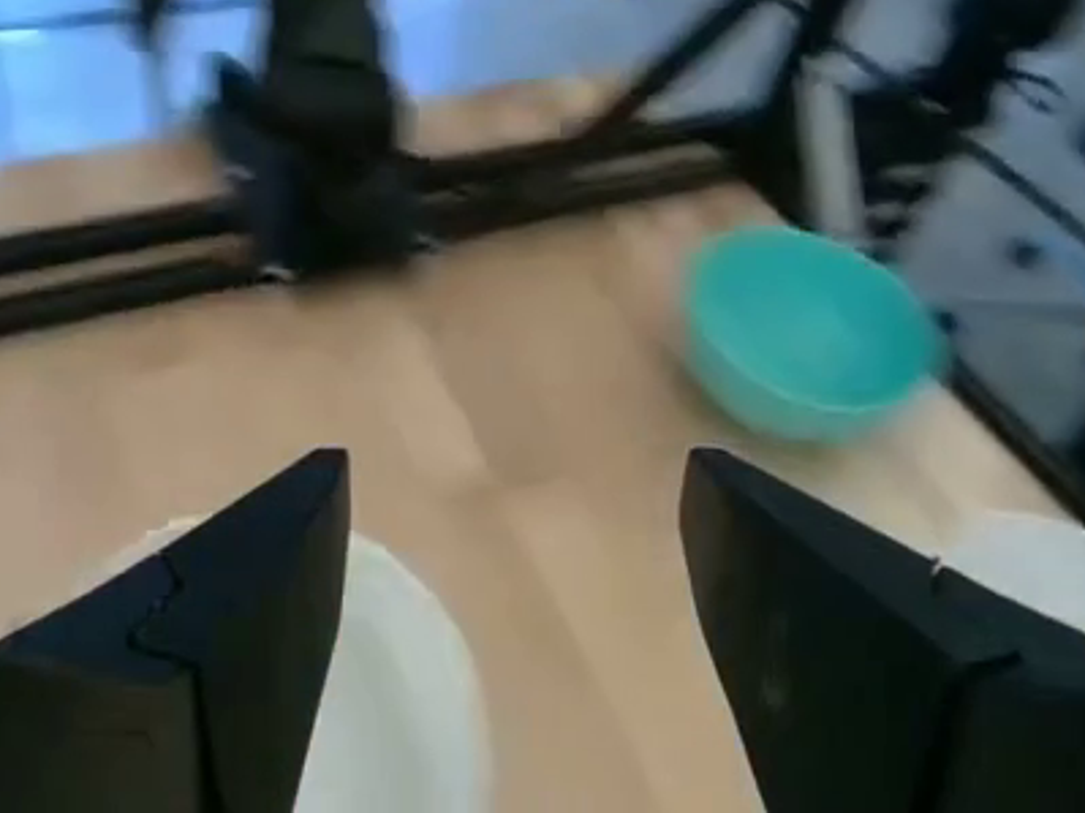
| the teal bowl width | 15.1 cm |
